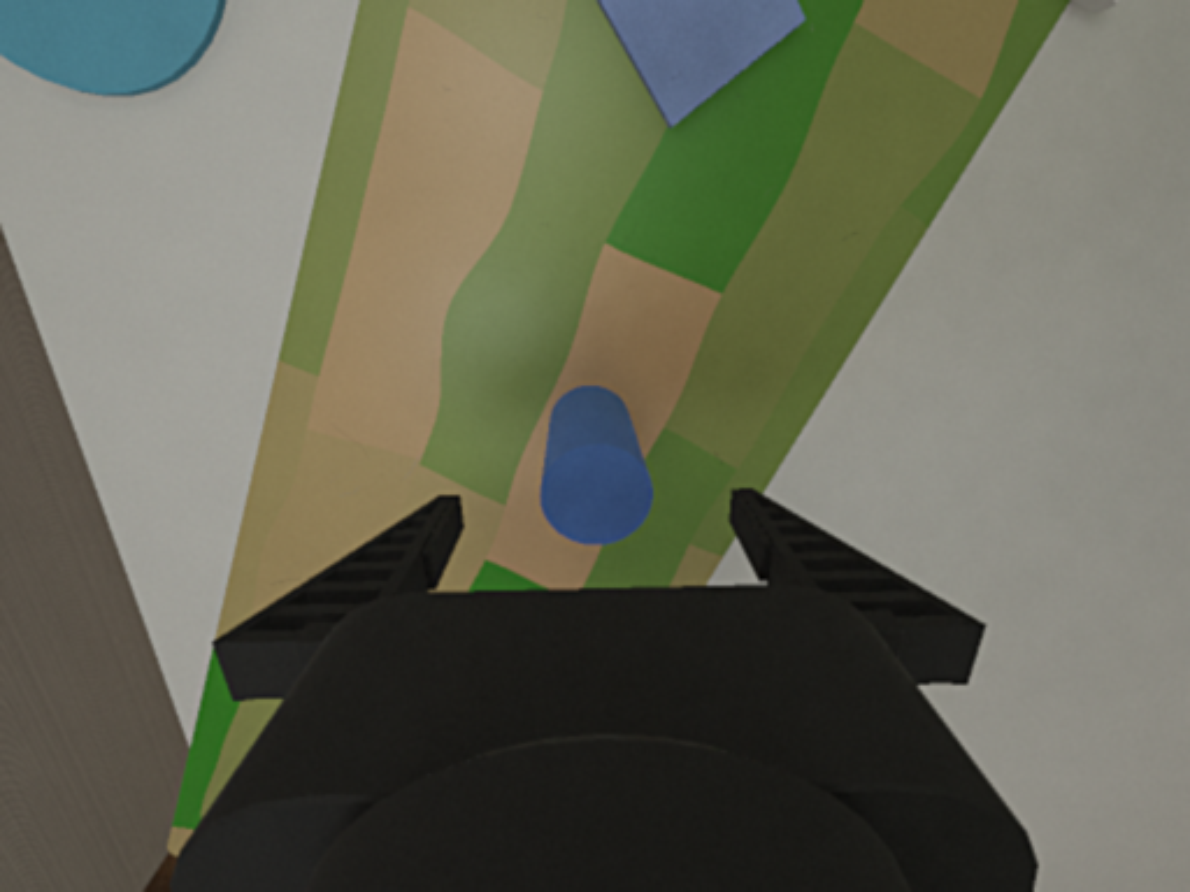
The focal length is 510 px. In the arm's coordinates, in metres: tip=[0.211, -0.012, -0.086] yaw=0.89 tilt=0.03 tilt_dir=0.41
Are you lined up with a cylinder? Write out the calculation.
Cylinder: pixel (593, 468)
Spot straight below the gripper: (595, 499)
Offset right in the picture ≈ -0.001 m
Offset up in the picture ≈ 0.011 m
Picture right, in the arm's axes = (cos(yaw), sin(yaw)) = (cos(0.89), sin(0.89)) = (0.629, 0.777)
Picture up, in the arm's axes = (-sin(yaw), cos(yaw)) = (-0.777, 0.629)
Move = offset right × picture right + offset up × picture up = -0.001 × (0.629, 0.777) + 0.011 × (-0.777, 0.629) = (-0.009, 0.006) m
New position = tip + move = (0.211, -0.012) + (-0.009, 0.006) = (0.202, -0.006) m
Length of the move = √((-0.009)² + 0.006²) = 0.011 m
Lined up (within 0.02 m)? 0.011 < 0.02, so yes
